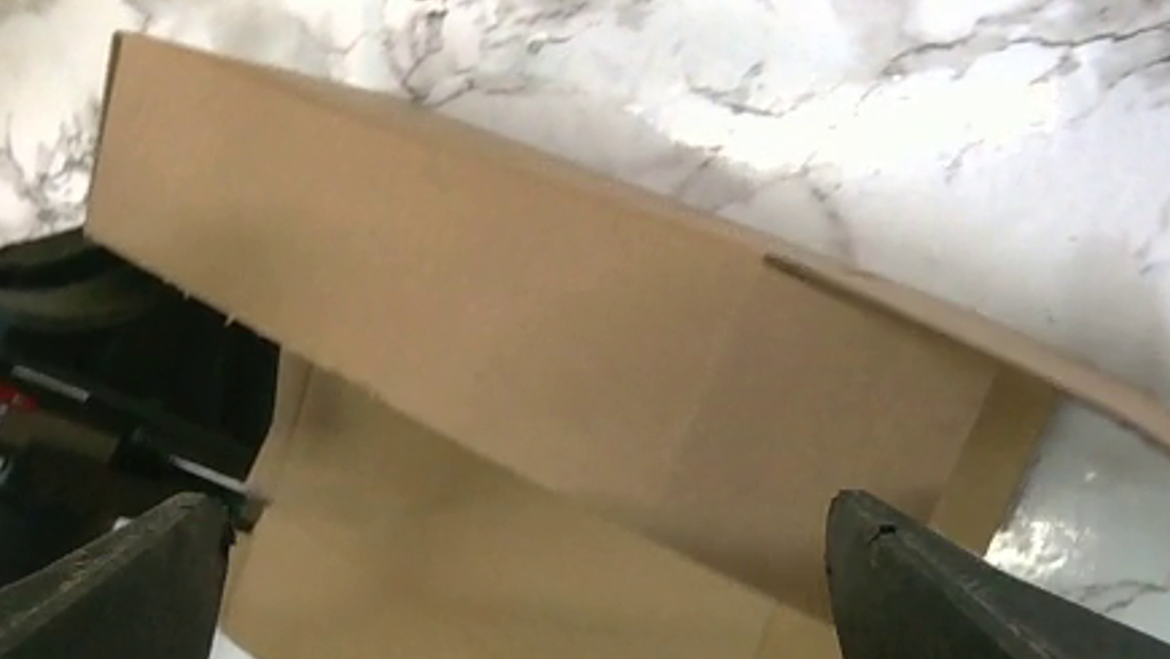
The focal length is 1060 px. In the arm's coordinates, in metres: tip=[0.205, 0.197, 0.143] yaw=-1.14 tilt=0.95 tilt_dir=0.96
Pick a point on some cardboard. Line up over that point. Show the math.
Cardboard: at (576, 410)
Going straight down, the gripper lands at: (657, 480)
Offset right in the image ~ -0.016 m
Offset up in the image ~ 0.012 m
Image right, in the arm's axes = (cos(yaw), sin(yaw)) = (cos(-1.14), sin(-1.14)) = (0.418, -0.909)
Image up, in the arm's axes = (-sin(yaw), cos(yaw)) = (0.909, 0.418)
Move = offset right * image right + offset up * image up = -0.016 * (0.418, -0.909) + 0.012 * (0.909, 0.418) = (0.004, 0.020) m
Target = tip + move = (0.205, 0.197) + (0.004, 0.020) = (0.209, 0.217) m
Length of the move = sqrt(0.004**2 + 0.020**2) = 0.02040 m
Lined up before the move (within 0.02 m)? 0.02040 >= 0.02, so no
